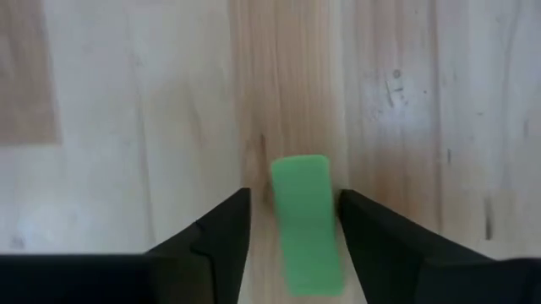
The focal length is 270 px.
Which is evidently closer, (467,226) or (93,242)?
(467,226)

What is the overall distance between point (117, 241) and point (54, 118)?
5.8cm

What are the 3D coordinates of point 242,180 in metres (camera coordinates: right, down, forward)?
(-0.011, 0.010, 0.104)

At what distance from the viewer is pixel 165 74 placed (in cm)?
10.4

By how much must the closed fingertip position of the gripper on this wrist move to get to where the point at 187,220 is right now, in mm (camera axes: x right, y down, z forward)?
(-44, 9, 1)

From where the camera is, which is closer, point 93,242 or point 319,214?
point 319,214

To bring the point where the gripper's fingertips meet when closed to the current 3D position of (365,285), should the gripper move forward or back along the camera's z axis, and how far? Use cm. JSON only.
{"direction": "back", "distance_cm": 2.5}

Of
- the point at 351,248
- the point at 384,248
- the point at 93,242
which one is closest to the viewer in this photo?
the point at 384,248

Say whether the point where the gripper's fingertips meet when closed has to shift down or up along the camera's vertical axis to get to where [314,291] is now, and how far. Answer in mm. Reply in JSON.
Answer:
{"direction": "down", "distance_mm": 33}

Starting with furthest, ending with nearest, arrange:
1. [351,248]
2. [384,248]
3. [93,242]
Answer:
[93,242]
[351,248]
[384,248]

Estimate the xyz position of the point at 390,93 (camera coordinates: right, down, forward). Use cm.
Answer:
(4.1, -2.0, 9.2)

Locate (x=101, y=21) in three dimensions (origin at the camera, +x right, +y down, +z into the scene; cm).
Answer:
(-6.6, -5.1, 10.6)

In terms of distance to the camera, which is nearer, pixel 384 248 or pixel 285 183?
pixel 384 248

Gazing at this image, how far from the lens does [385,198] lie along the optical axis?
9.6 centimetres

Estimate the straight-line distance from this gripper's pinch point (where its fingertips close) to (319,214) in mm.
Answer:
15

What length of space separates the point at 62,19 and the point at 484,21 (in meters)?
0.154

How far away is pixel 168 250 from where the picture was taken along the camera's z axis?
2.39 inches

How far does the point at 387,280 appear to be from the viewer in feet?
0.232

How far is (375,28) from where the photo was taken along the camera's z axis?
0.299ft

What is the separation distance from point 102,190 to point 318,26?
0.351 feet

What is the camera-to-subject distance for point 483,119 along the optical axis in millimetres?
91

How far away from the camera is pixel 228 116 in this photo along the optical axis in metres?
0.102

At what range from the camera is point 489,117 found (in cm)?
9.0

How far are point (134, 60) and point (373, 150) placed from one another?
0.312 feet

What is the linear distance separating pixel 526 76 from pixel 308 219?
8.4 cm

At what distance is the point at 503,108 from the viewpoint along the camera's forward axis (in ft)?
0.293

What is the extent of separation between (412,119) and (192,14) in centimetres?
8.7
